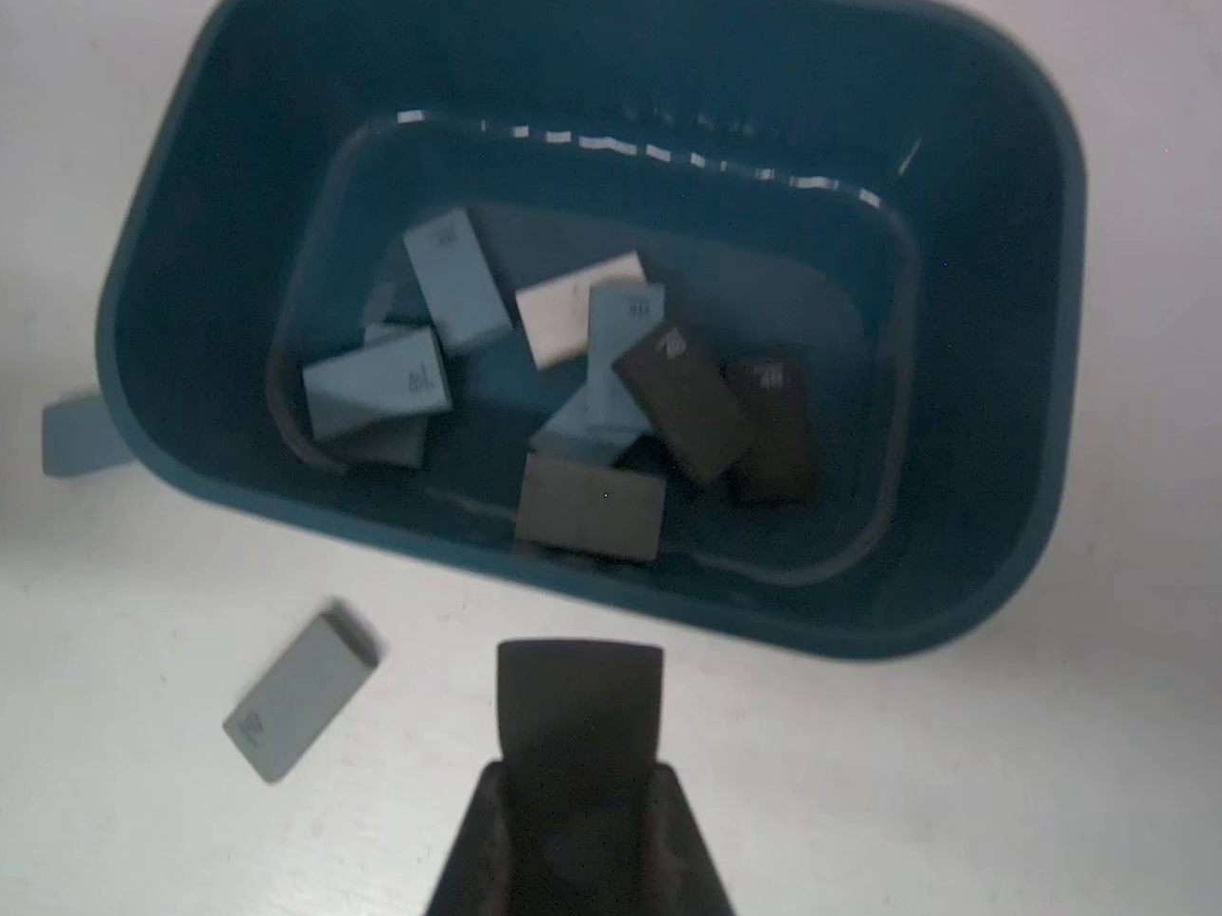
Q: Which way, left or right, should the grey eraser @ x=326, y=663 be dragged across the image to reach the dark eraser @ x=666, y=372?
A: Right
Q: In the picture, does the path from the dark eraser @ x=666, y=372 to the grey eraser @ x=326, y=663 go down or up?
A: Down
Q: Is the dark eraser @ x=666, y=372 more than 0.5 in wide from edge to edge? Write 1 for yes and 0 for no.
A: 1
